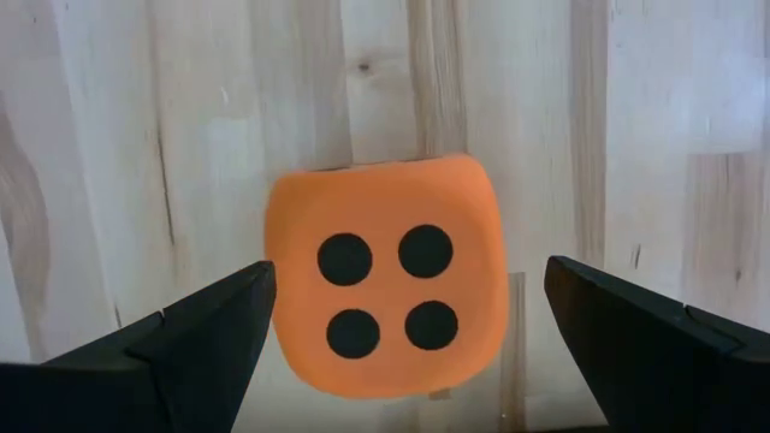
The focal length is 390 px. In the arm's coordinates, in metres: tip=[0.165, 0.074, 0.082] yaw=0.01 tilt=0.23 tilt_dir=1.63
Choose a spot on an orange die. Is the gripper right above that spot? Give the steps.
Orange die: at (383, 232)
Going straight down, the gripper lands at: (417, 267)
Error right in the picture ≈ -0.010 m
Error up in the picture ≈ 0.011 m
Picture right, in the arm's axes = (cos(yaw), sin(yaw)) = (cos(0.01), sin(0.01)) = (1.000, 0.010)
Picture up, in the arm's axes = (-sin(yaw), cos(yaw)) = (-0.010, 1.000)
Move = error right × picture right + error up × picture up = -0.010 × (1.000, 0.010) + 0.011 × (-0.010, 1.000) = (-0.010, 0.011) m
Target = tip + move = (0.165, 0.074) + (-0.010, 0.011) = (0.155, 0.085) m
Distance to move = √((-0.010)² + 0.011²) = 0.015 m
Lined up (within 0.02 m)? 0.015 < 0.02, so yes
